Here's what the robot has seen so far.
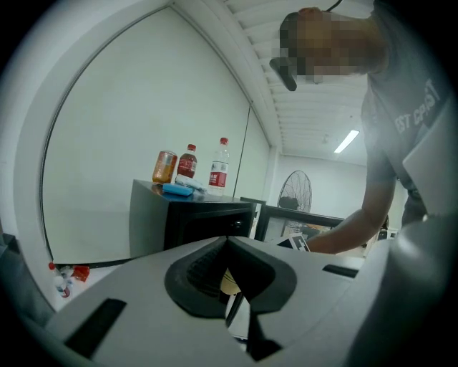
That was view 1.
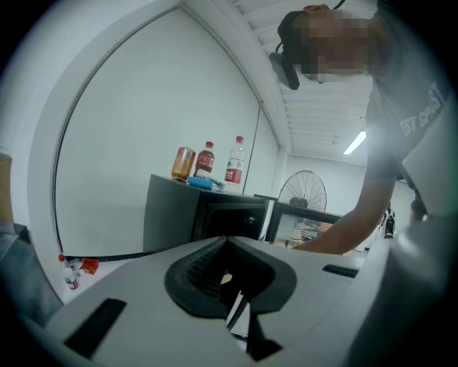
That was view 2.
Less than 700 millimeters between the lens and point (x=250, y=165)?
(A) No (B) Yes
(A)
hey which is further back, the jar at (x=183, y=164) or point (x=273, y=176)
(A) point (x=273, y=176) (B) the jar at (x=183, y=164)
(A)
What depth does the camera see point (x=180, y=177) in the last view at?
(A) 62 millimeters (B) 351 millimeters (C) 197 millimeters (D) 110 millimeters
(B)
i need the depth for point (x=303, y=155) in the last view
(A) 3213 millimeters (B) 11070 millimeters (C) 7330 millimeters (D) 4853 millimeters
(A)
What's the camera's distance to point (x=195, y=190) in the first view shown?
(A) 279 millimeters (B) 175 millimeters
(A)
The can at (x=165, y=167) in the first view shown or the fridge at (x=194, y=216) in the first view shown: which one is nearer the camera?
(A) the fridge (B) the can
(A)
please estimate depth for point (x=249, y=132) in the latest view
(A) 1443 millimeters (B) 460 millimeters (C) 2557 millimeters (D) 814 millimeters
(A)
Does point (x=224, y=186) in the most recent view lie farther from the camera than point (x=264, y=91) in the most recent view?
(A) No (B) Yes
(A)
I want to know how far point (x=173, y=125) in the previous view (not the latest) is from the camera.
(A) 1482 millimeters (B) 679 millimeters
(B)
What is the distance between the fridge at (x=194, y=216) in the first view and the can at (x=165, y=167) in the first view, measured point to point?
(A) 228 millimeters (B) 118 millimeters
(A)
